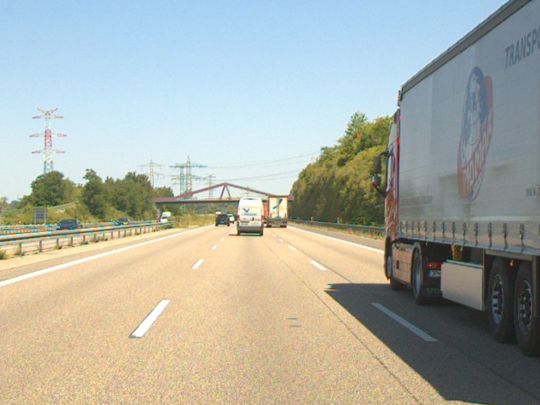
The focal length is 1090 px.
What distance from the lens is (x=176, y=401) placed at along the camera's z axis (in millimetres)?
9001

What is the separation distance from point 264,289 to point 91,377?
12582 mm

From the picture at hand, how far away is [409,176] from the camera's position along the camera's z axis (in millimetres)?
21025

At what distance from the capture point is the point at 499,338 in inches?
556

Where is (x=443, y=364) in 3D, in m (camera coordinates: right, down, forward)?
(1.82, 1.63, 11.49)

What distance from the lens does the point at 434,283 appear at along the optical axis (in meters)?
18.6

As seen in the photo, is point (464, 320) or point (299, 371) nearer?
point (299, 371)

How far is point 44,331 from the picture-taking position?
47.0ft

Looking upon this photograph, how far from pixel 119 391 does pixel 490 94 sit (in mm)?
7004

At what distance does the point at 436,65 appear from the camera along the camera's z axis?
18129mm

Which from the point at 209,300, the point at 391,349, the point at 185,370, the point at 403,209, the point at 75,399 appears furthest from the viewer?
the point at 403,209

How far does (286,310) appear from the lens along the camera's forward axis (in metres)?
18.0

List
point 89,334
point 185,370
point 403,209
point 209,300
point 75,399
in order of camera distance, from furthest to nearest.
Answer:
point 403,209, point 209,300, point 89,334, point 185,370, point 75,399

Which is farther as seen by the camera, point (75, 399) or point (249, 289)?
point (249, 289)

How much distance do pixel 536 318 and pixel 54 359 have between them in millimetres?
5330

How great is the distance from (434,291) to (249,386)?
881cm

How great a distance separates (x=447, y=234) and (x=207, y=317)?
3.90 m

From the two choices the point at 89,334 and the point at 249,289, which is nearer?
the point at 89,334

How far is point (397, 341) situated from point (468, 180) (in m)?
2.86

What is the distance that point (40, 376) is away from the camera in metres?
10.3

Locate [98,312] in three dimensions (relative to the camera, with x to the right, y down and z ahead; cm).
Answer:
(-270, 165, 1716)

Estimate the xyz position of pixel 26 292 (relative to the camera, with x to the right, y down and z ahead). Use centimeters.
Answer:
(-476, 167, 2124)

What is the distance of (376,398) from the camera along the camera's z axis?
9270 mm
